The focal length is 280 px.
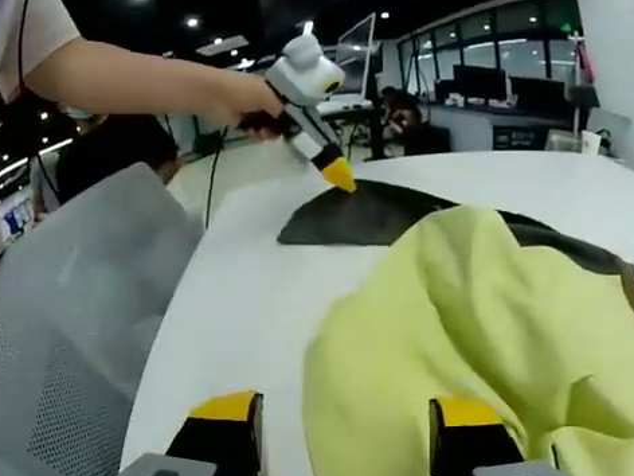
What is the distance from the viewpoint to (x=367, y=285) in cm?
20.7

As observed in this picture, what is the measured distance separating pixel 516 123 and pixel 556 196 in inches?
76.06

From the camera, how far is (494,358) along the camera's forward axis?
122 millimetres

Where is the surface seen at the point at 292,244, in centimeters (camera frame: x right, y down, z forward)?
(-2.9, 0.7, 33.8)

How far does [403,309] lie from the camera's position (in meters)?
0.186

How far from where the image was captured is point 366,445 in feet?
0.390

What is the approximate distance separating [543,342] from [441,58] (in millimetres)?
6090

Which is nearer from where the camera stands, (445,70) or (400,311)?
(400,311)

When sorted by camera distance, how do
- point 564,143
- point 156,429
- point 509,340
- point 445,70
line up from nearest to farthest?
1. point 509,340
2. point 156,429
3. point 564,143
4. point 445,70

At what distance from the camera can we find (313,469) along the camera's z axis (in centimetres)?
11.2

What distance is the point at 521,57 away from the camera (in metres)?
2.559

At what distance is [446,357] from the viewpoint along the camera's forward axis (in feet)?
0.489

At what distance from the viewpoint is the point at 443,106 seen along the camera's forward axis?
2.236 metres

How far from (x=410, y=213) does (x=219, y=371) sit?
0.253 m

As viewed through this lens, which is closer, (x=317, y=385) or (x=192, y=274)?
(x=317, y=385)

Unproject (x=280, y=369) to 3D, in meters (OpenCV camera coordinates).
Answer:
(-0.027, 0.089, 0.179)

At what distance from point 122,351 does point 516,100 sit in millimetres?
4133

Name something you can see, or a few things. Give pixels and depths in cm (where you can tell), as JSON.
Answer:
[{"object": "yellow cloth", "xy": [499, 322], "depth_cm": 13.2}, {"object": "counter", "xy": [250, 308], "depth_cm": 24.4}, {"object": "dark sleeve", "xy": [364, 217], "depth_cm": 32.0}, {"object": "grey mesh chair", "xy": [42, 335]}]
